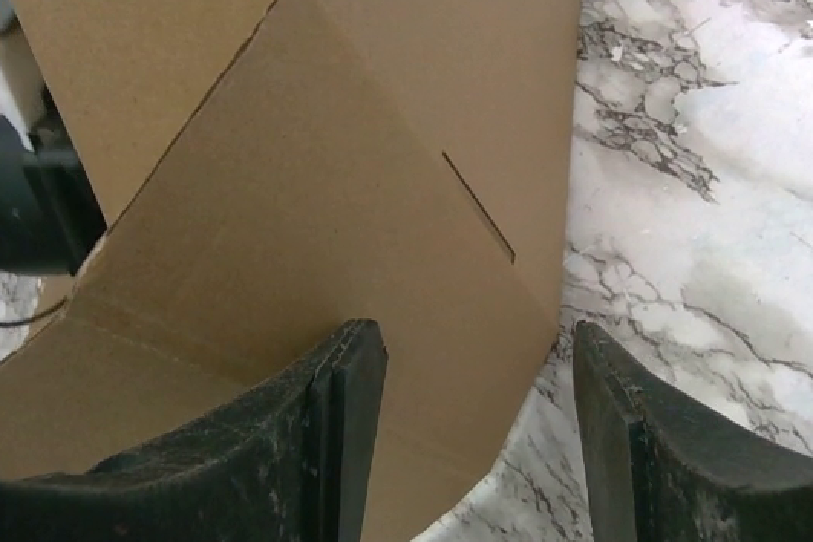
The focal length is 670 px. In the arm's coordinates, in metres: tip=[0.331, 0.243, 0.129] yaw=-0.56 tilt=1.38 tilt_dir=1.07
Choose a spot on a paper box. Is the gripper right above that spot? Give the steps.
Paper box: at (302, 32)
Going straight down, the gripper lands at: (581, 442)
Gap right in the picture ≈ -0.010 m
Gap up in the picture ≈ 0.034 m
Picture right, in the arm's axes = (cos(yaw), sin(yaw)) = (cos(-0.56), sin(-0.56)) = (0.847, -0.531)
Picture up, in the arm's axes = (-sin(yaw), cos(yaw)) = (0.531, 0.847)
Move = gap right × picture right + gap up × picture up = -0.010 × (0.847, -0.531) + 0.034 × (0.531, 0.847) = (0.010, 0.034) m
Goal = tip + move = (0.331, 0.243) + (0.010, 0.034) = (0.341, 0.277) m
Distance to move = √(0.010² + 0.034²) = 0.035 m
Lined up (within 0.02 m)? 0.035 ≥ 0.02, so no
